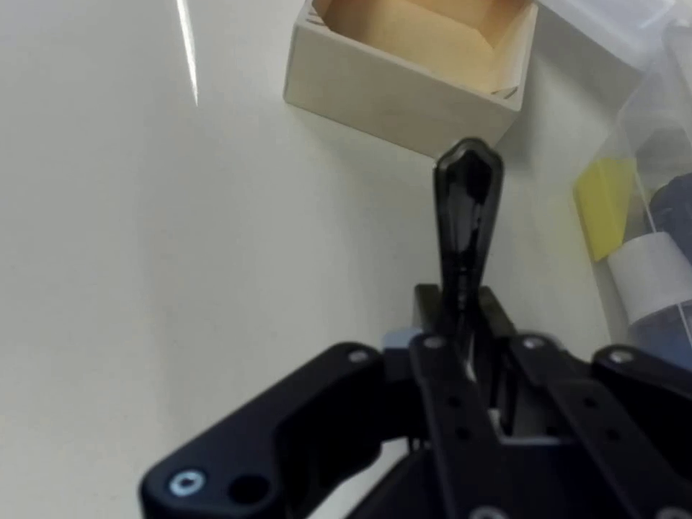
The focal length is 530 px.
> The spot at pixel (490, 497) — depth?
7.2 cm
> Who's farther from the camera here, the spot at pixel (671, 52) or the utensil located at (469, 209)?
the spot at pixel (671, 52)
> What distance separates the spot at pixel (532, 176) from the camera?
35.4 cm
